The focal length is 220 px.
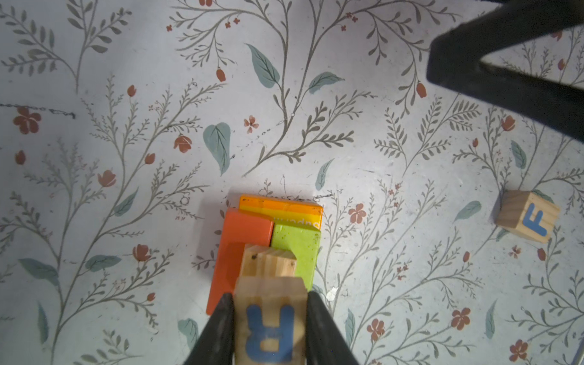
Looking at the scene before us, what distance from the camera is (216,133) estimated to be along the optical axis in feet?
0.493

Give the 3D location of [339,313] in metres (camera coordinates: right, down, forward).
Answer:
(0.036, 0.096, 0.173)

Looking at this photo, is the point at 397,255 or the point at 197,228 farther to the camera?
the point at 397,255

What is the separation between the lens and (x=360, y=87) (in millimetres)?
169

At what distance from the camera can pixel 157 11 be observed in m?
0.139

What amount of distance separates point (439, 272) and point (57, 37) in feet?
1.054

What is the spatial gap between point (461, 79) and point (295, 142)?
97 mm

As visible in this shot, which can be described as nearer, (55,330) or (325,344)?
(325,344)

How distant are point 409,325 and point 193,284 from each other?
0.174m

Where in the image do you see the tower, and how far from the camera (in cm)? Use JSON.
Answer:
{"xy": [246, 231], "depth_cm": 12.8}

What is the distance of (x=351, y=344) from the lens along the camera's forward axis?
0.176 meters

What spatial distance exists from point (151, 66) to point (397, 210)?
0.675 feet

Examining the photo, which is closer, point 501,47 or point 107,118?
point 501,47

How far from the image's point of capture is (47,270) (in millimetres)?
132

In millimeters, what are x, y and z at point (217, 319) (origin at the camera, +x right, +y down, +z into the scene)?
(-27, 45, 74)

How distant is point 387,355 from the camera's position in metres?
0.183

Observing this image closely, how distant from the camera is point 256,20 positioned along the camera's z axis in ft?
0.499

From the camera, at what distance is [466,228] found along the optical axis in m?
0.191
